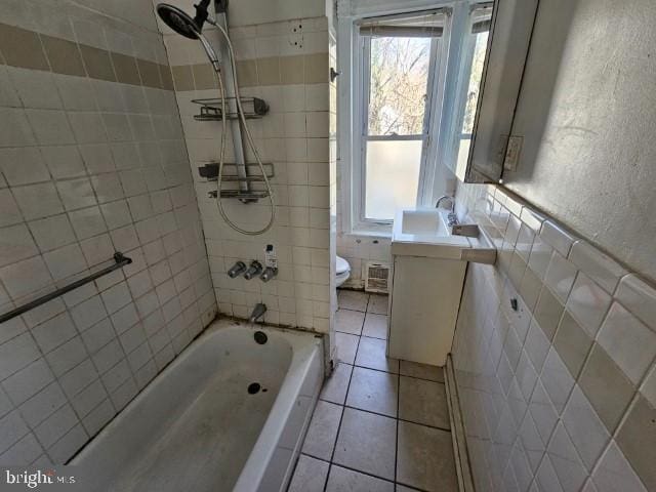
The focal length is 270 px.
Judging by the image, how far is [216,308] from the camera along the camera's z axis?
1.68 m

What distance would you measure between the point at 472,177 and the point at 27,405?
5.65 ft

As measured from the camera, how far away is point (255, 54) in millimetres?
1107

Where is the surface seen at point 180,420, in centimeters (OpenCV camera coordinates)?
(-73, 87, 134)

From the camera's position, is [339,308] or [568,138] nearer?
[568,138]

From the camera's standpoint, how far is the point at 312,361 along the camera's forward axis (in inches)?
53.6

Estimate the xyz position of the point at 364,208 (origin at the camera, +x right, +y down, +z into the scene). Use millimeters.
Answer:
(327, -336, 2426)

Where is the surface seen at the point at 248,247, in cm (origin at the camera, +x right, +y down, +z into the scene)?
(-43, 1, 147)

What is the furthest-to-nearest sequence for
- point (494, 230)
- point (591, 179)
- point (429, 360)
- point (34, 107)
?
point (429, 360)
point (494, 230)
point (34, 107)
point (591, 179)

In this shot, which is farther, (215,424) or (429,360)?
(429,360)

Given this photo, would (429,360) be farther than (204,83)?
Yes

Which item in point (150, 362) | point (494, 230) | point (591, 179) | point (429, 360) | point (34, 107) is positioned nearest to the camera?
point (591, 179)

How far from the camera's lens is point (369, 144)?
7.28ft

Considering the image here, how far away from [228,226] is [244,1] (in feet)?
3.12

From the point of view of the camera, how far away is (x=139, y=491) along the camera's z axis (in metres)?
1.07

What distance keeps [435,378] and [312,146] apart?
1532 mm

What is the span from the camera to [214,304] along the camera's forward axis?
5.44ft

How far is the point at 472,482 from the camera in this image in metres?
1.09

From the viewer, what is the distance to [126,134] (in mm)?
1051

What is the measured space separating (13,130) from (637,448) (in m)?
1.51

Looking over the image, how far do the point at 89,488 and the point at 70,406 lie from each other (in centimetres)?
33

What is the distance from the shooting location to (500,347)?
3.00ft

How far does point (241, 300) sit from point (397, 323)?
3.16 feet
